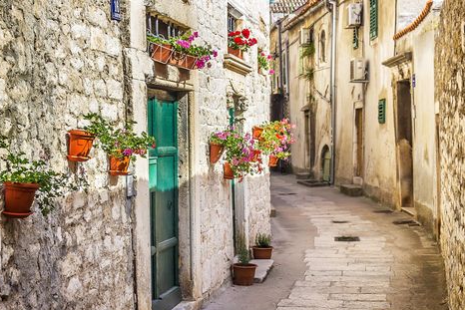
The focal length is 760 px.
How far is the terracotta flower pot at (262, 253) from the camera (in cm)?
1105.5
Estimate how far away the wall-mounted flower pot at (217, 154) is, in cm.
865.6
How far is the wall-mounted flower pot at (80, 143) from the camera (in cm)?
510.9
